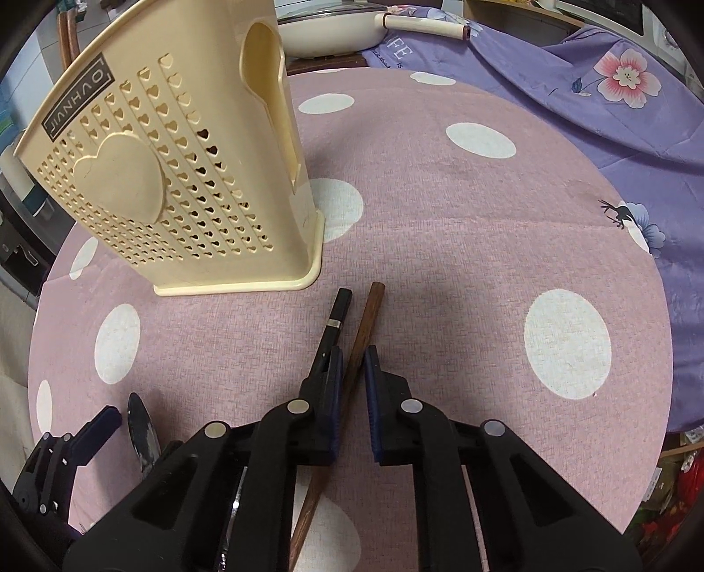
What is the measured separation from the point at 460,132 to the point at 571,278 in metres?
0.18

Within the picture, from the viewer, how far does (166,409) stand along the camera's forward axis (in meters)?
0.12

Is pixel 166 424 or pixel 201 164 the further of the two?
pixel 166 424

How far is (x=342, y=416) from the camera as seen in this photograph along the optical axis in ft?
0.39

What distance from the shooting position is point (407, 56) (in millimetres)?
419

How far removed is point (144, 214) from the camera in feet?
0.31

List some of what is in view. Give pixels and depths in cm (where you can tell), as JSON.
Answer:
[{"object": "purple floral cloth", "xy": [616, 110]}, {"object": "white pan", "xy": [330, 31]}, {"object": "black chopstick", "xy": [336, 320], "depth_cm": 13.8}, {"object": "brown chopstick", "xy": [364, 325], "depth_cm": 13.5}]

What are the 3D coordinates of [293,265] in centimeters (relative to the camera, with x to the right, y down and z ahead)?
(-3.1, -1.0, 14.2)

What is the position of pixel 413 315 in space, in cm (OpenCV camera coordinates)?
(3.3, 1.6, 14.0)

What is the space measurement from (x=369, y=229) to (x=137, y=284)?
196mm

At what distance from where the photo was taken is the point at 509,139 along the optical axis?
21.6 cm

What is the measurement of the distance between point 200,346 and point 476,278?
0.17 metres

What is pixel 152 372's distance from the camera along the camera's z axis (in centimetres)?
13.7

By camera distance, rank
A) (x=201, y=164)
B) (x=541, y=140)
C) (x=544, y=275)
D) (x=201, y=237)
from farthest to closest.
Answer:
(x=541, y=140) > (x=544, y=275) > (x=201, y=237) > (x=201, y=164)

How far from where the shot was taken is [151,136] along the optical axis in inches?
2.43

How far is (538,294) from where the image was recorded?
135mm

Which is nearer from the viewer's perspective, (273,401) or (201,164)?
(201,164)

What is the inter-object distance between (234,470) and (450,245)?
0.518ft
